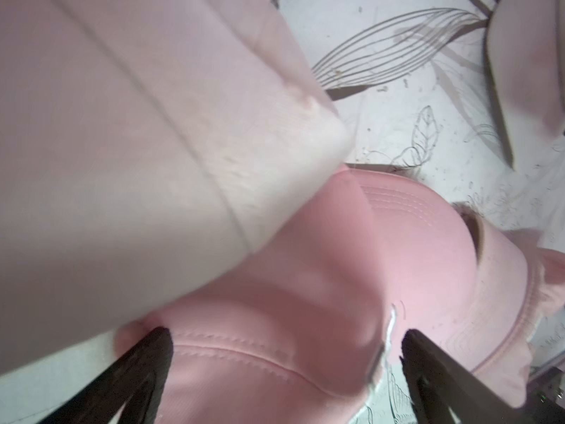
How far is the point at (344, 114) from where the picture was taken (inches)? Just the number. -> 6.1
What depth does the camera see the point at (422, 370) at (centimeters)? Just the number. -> 8.7
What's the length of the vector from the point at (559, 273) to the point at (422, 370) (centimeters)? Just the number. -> 26.7
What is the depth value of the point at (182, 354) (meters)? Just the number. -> 0.108
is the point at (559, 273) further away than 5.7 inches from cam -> Yes
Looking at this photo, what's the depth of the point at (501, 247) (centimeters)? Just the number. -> 20.0
